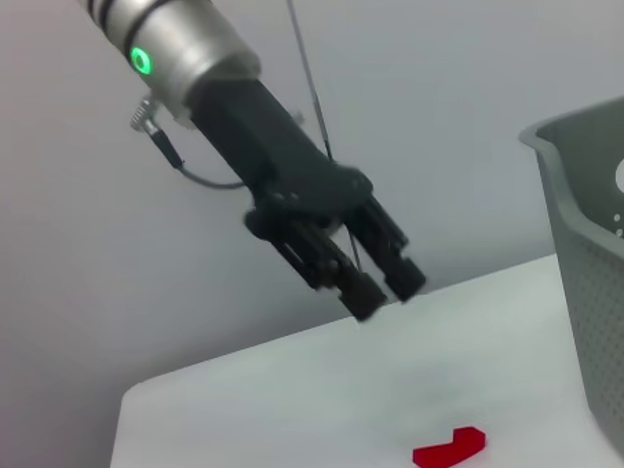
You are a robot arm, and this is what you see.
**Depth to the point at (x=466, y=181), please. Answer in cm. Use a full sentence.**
Looking through the camera, the point at (x=466, y=181) is about 83.5 cm away.

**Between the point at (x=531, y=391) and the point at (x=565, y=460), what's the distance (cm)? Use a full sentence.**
The real-world distance between the point at (x=531, y=391) and the point at (x=565, y=460) is approximately 8.7 cm.

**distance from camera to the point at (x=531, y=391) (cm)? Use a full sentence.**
In camera coordinates, the point at (x=531, y=391) has a depth of 57.9 cm.

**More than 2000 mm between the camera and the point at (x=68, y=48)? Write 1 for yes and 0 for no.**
0

